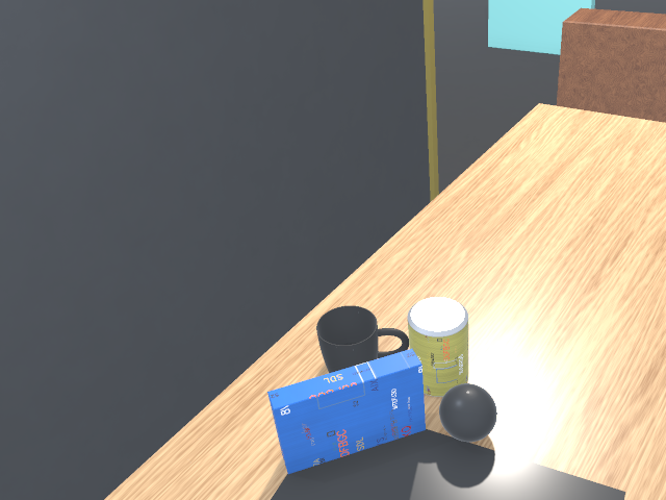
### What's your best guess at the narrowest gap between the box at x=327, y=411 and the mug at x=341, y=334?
7.6 centimeters

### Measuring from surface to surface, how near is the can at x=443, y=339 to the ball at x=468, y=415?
2.5 centimeters

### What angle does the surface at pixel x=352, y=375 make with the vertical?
90 degrees

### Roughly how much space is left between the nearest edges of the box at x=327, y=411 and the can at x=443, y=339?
3.2 centimeters

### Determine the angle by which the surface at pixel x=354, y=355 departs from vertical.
2 degrees

